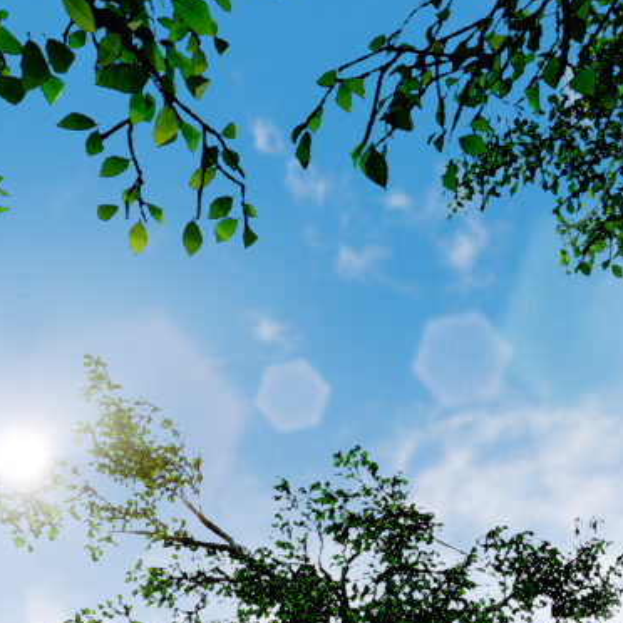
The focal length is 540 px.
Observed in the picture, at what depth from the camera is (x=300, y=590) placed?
7.68 meters

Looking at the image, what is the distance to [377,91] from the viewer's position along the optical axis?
5.97 ft

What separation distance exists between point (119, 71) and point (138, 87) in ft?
0.18

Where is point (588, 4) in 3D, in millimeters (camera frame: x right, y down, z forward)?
(1031, -1101, 2023)

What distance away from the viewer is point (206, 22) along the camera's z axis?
1498 mm

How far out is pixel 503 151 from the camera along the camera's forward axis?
21.8 ft

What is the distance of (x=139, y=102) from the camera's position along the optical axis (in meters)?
1.83

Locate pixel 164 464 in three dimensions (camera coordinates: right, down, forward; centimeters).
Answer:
(-321, 357, 1217)

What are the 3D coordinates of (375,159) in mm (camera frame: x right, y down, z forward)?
(226, -471, 1797)

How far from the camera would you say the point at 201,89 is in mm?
1475

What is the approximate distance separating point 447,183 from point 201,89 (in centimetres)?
79

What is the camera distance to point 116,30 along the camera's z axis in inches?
80.1

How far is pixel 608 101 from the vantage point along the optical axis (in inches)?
128

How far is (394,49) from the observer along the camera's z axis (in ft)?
6.10

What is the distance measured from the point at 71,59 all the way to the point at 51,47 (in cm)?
5

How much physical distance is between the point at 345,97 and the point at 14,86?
3.27ft
